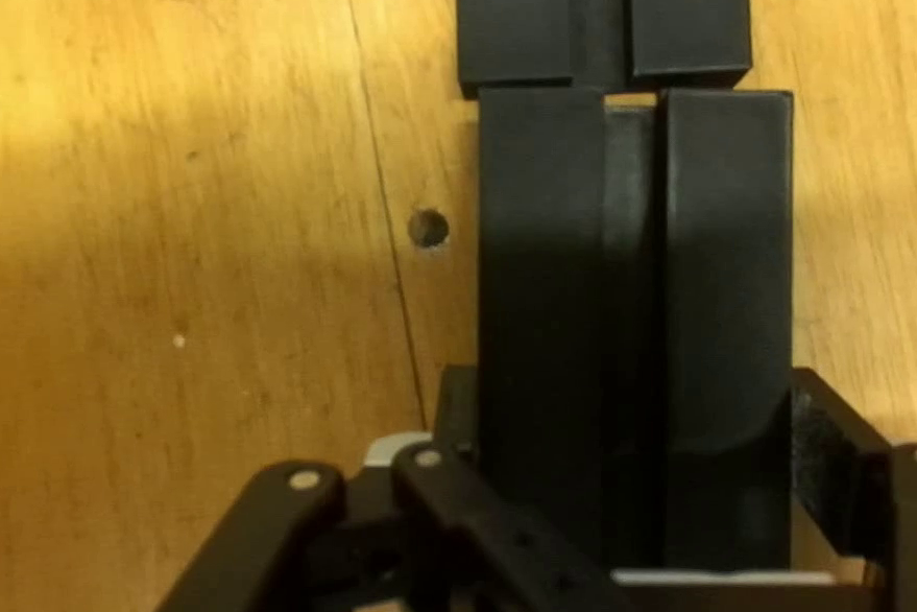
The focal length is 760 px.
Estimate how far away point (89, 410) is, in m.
0.182
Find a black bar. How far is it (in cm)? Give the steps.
Location: (727, 126)
Opposite edges: (666, 329), (790, 329)
Apparent span = 790 - 666 = 124 px
True span: about 2.5 cm
Distance = focal length * true span / apparent span = 760 * 2.5 / 124 = 15.3 cm
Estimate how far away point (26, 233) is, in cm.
18.5
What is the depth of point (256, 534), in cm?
10.1
